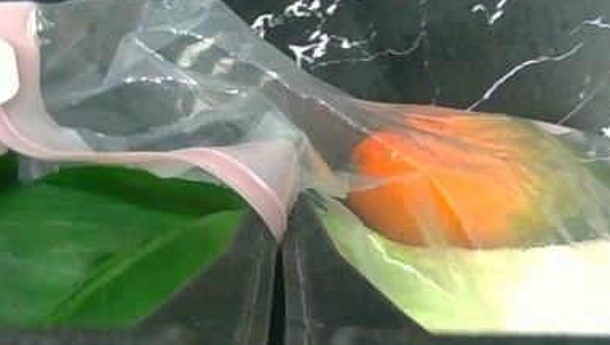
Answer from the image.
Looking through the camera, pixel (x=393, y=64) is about 31cm away.
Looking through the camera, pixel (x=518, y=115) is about 29cm away.
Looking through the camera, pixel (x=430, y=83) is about 30cm away.
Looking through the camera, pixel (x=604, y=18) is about 27cm away.
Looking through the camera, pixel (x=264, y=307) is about 9cm away.
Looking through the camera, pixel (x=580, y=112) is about 28cm away.
